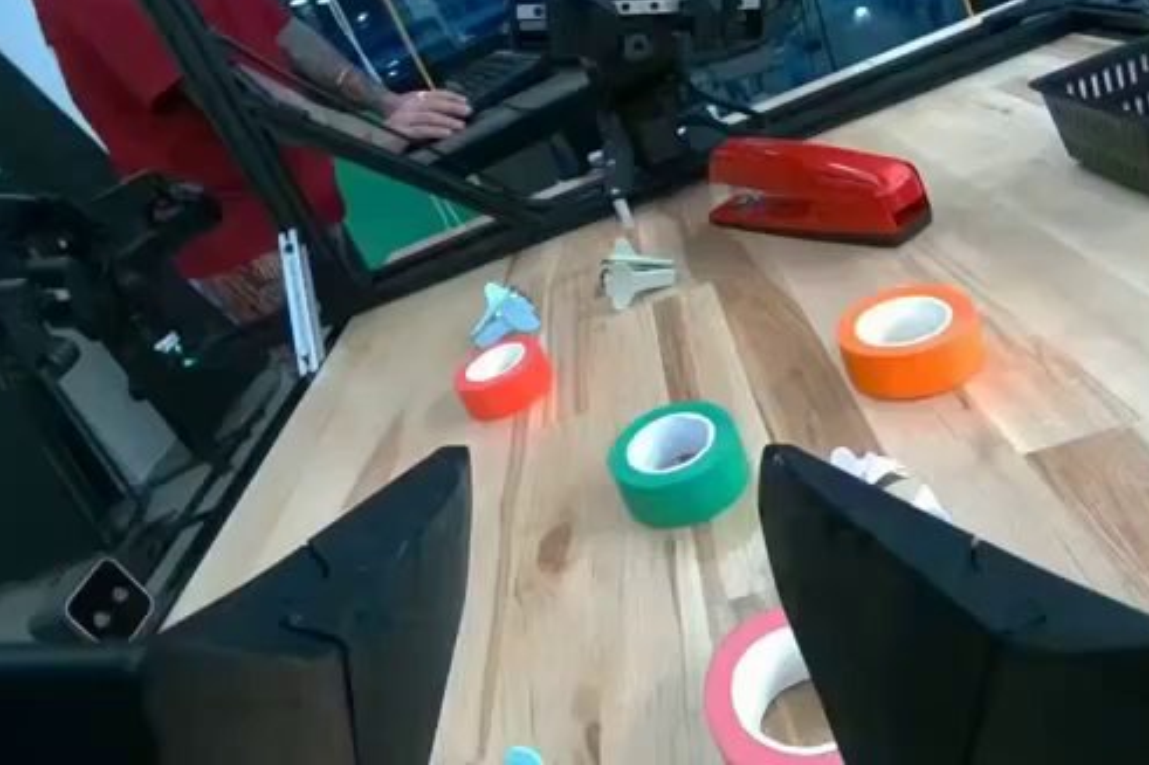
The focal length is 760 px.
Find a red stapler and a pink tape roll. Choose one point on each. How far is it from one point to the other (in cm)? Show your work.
Red stapler: pixel (824, 193), depth ≈ 49.7 cm
Pink tape roll: pixel (757, 670), depth ≈ 23.9 cm
Offset in the image plane ≈ 23.3 cm
Depth offset = 49.7 - 23.9 = 25.8 cm
Distance = √(offset in the image plane² + depth offset²) = √(23.3² + 25.8²) = 34.8 cm
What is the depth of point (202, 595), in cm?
45.7
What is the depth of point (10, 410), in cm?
252.0
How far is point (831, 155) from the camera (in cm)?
49.8
